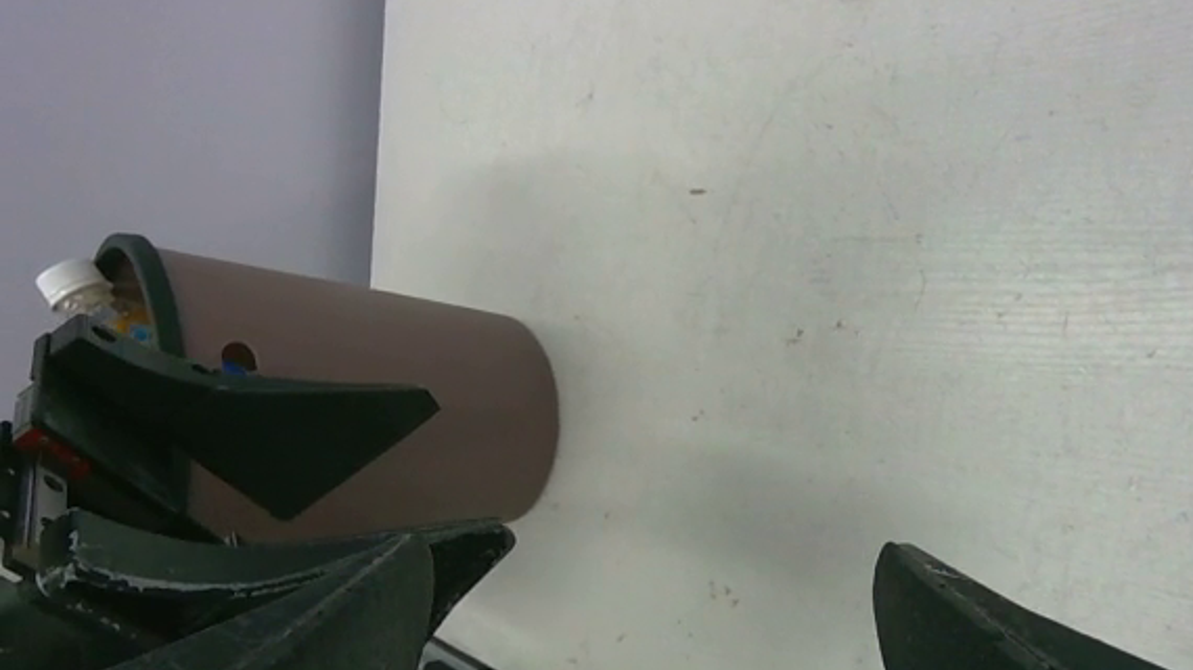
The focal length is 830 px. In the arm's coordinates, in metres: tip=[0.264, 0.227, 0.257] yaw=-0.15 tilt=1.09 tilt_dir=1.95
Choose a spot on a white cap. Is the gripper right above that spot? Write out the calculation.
White cap: pixel (68, 279)
Where the gripper would land: (1093, 502)
Offset right in the image ≈ -0.435 m
Offset up in the image ≈ 0.113 m
Image right, in the arm's axes = (cos(yaw), sin(yaw)) = (cos(-0.15), sin(-0.15)) = (0.989, -0.149)
Image up, in the arm's axes = (-sin(yaw), cos(yaw)) = (0.149, 0.989)
Move = offset right * image right + offset up * image up = -0.435 * (0.989, -0.149) + 0.113 * (0.149, 0.989) = (-0.413, 0.177) m
Target = tip + move = (0.264, 0.227) + (-0.413, 0.177) = (-0.149, 0.404) m
Length of the move = sqrt((-0.413)^2 + 0.177^2) = 0.449 m
Lined up (within 0.02 m)? 0.449 >= 0.02, so no
